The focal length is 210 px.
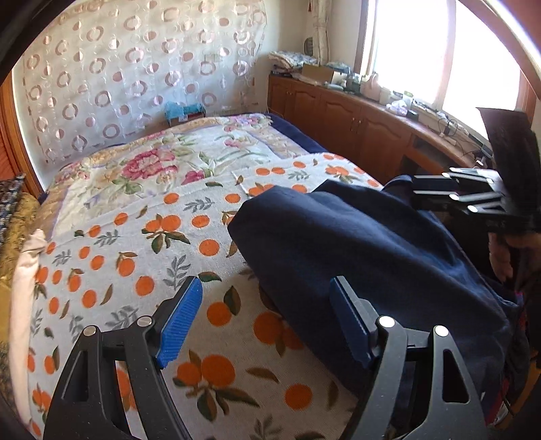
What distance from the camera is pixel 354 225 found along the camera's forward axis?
13.9 cm

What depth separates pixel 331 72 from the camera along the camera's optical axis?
1242mm

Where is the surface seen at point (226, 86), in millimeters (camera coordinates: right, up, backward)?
(-351, 1271, -1544)

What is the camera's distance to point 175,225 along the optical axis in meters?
0.212

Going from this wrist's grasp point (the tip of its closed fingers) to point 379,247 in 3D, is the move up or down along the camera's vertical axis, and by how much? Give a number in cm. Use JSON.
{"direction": "up", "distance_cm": 2.2}

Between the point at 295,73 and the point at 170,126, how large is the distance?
1.153 m

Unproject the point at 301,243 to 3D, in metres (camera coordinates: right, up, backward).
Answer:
(0.023, -0.010, -0.134)

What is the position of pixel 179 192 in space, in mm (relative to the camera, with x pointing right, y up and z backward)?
(-112, 46, -252)

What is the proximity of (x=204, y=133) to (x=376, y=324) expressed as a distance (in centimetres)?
112.7

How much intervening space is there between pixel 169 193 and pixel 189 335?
181 mm

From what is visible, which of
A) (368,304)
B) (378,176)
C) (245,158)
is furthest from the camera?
(378,176)

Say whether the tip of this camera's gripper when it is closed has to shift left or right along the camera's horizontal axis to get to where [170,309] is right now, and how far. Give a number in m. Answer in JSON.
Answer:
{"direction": "left", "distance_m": 0.042}

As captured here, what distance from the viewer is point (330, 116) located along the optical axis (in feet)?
4.373

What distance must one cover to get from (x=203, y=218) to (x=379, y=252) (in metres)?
0.175

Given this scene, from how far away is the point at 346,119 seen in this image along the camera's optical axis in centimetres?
123.3

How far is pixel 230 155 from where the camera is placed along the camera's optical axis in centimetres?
83.8

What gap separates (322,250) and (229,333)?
0.300ft

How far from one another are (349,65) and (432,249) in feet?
6.481

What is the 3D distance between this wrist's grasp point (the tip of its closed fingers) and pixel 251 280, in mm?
47

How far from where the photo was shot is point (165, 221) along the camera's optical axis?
0.215 metres

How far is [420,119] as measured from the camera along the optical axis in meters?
1.005

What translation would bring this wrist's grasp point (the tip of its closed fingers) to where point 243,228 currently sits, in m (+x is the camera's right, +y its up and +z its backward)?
(-0.016, 0.034, -0.022)

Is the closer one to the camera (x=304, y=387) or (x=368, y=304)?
(x=368, y=304)

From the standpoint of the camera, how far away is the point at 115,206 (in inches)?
22.71

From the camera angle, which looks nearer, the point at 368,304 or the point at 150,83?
the point at 368,304

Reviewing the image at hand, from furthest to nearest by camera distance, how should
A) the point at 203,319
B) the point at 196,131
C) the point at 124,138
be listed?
the point at 124,138, the point at 196,131, the point at 203,319
